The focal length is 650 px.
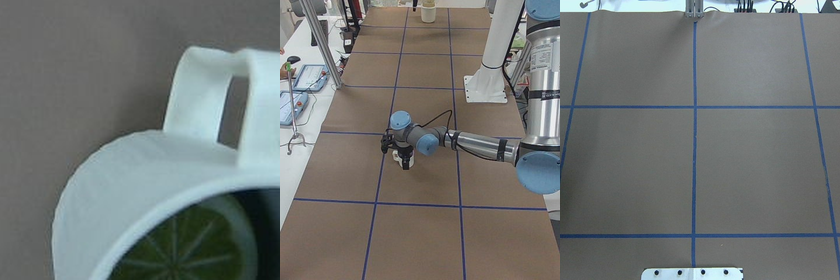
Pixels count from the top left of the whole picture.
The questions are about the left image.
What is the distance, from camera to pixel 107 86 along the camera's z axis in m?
0.232

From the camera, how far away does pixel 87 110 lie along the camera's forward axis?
23.2 centimetres

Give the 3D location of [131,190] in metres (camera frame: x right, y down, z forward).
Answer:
(-0.002, 0.013, 0.169)

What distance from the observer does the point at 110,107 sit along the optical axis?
23.3 centimetres

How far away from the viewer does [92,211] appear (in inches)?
7.12

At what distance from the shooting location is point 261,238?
23.3cm

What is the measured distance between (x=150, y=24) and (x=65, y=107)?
42mm

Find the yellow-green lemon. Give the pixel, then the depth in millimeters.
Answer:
[179,272], 229 millimeters

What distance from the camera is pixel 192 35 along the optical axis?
0.235 m

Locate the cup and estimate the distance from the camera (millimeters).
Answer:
[276,113], 154 millimeters

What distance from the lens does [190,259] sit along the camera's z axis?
9.00 inches

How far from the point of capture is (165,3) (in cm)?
23.2

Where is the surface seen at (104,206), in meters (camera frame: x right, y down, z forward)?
(-0.009, 0.017, 0.175)
